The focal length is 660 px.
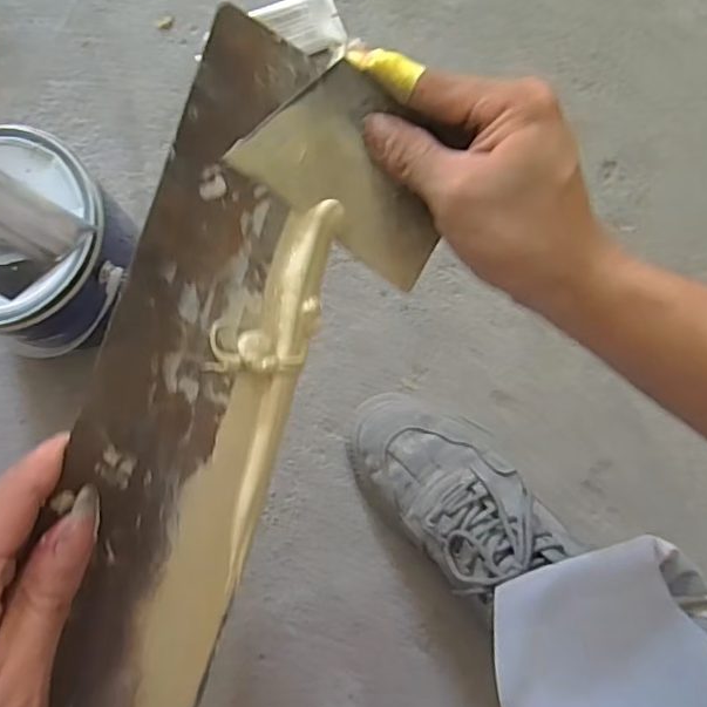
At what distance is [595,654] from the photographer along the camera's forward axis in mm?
346

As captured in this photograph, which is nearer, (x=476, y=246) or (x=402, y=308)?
(x=476, y=246)

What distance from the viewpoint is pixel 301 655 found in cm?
58.0

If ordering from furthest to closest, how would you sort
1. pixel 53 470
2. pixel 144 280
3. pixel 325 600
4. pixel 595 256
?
pixel 325 600 > pixel 595 256 > pixel 144 280 > pixel 53 470

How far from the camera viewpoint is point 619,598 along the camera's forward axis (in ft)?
1.167

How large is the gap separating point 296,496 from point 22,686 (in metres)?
0.391

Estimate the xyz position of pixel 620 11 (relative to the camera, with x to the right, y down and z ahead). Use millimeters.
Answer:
(242, -321, 637)

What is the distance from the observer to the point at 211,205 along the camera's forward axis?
0.898 ft

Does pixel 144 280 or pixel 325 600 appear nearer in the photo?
pixel 144 280

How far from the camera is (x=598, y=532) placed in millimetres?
605

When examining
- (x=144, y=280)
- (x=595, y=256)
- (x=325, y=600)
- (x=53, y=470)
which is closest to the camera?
(x=53, y=470)

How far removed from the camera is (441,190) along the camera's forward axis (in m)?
0.287

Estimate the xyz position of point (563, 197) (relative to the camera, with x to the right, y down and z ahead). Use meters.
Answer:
(0.082, -0.065, 0.280)

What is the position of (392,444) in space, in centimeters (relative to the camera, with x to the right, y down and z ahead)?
(2.6, 7.1, 54.5)

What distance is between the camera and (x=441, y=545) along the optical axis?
0.526 meters

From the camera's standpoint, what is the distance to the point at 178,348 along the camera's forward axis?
0.262m

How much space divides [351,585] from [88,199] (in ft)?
1.257

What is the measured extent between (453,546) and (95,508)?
1.113ft

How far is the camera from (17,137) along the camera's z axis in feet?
1.440

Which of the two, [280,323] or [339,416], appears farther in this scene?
[339,416]

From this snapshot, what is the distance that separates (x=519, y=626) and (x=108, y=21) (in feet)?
2.044

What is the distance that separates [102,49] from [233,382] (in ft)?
1.626

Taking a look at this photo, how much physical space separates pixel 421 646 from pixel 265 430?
1.237 feet
